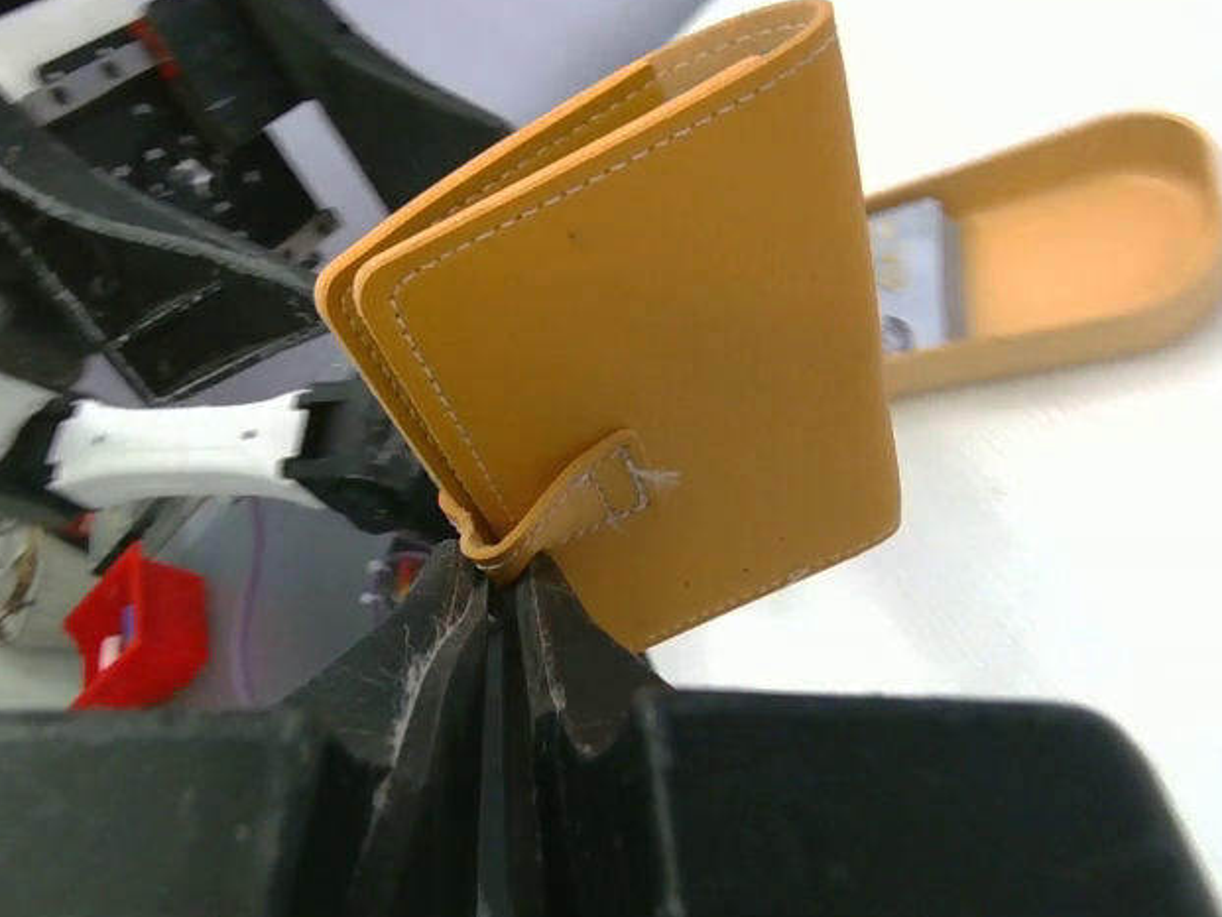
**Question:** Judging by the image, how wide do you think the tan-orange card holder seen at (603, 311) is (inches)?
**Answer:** 2.8

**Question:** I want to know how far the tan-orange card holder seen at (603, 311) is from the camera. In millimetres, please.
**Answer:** 115

